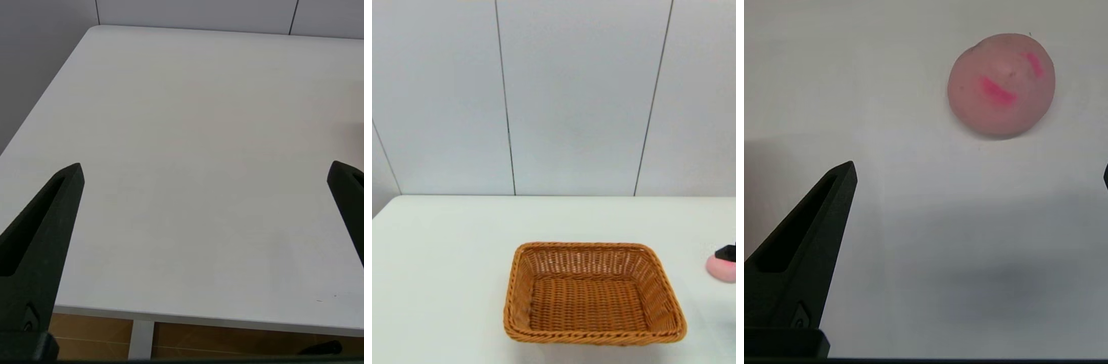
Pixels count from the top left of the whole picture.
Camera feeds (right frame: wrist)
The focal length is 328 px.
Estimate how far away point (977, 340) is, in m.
0.229
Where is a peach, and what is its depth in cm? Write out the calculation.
Location: (1001, 84)
Endpoints: (955, 116), (1049, 56)
Apparent size = sqrt((1049 - 955)^2 + (116 - 56)^2) = 112 px
Actual size ≈ 6.9 cm
Depth = focal length * actual size / apparent size = 328 * 6.9 / 112 = 20.2 cm
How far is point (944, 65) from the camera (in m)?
0.234
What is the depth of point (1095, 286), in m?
0.228
